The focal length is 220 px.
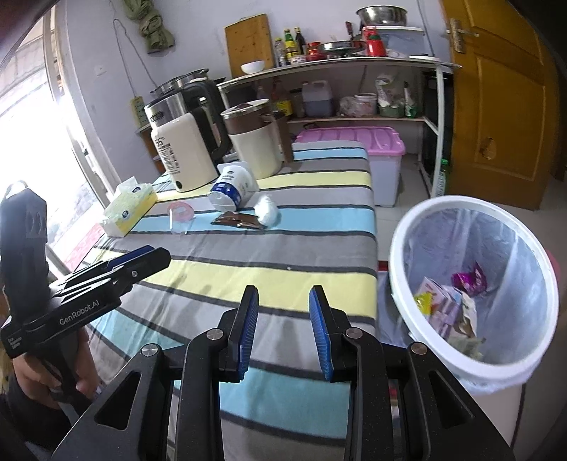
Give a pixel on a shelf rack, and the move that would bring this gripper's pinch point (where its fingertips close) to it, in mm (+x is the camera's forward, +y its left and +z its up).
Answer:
(355, 61), offset (505, -299, 757)

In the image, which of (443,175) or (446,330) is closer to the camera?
(446,330)

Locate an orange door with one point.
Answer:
[495,106]

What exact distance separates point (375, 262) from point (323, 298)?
0.125 meters

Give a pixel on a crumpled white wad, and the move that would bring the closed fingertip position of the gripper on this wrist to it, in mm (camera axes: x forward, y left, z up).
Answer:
(266, 212), offset (133, 19, 68)

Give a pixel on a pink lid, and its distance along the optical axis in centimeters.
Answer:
(180, 216), 32.2 centimeters

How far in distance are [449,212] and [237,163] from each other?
324 millimetres

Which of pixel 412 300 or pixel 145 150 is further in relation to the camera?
pixel 145 150

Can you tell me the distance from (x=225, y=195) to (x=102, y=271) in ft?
0.633

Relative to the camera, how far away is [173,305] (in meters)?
0.219

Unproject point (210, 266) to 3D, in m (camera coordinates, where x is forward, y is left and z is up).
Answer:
(0.252, 0.086, -0.035)

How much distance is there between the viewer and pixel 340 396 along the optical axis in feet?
0.403

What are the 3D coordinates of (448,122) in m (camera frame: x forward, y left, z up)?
(0.740, -0.844, 0.585)

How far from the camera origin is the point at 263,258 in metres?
0.242

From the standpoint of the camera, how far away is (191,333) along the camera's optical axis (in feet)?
0.619

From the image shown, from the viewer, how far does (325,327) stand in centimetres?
8.5

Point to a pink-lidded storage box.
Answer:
(355, 139)

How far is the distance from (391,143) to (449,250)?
751 millimetres

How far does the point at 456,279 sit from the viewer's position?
0.264 m

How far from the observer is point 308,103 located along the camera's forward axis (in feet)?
3.452

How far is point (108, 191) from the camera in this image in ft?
3.647

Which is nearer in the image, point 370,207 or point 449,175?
point 370,207

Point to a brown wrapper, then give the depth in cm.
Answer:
(238, 220), 29.2 cm
